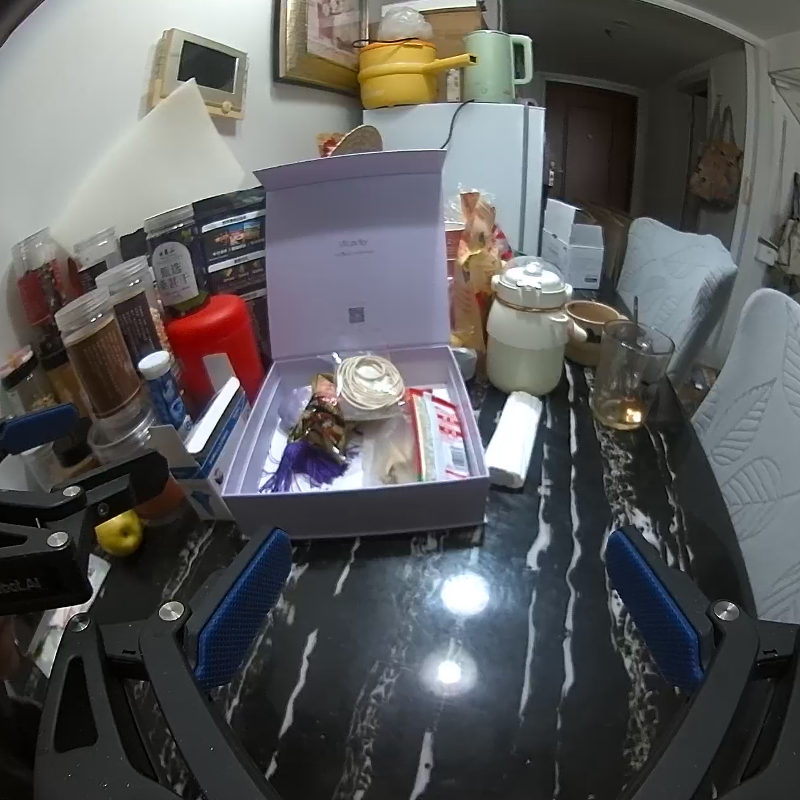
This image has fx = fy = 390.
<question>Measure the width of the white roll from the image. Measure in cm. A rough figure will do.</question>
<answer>4</answer>
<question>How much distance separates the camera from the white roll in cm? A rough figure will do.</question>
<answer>38</answer>
